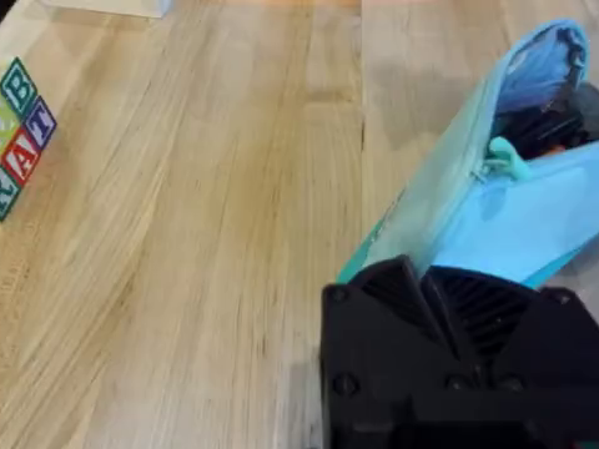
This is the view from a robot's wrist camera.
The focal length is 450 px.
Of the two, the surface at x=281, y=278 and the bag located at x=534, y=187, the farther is the surface at x=281, y=278.
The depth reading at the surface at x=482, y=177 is 19 cm.
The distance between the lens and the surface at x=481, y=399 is 9 cm.
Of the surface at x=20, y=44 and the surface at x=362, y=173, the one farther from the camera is the surface at x=20, y=44.
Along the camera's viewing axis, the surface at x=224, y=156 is 33 cm out.
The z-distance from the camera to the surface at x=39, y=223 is 30 cm.
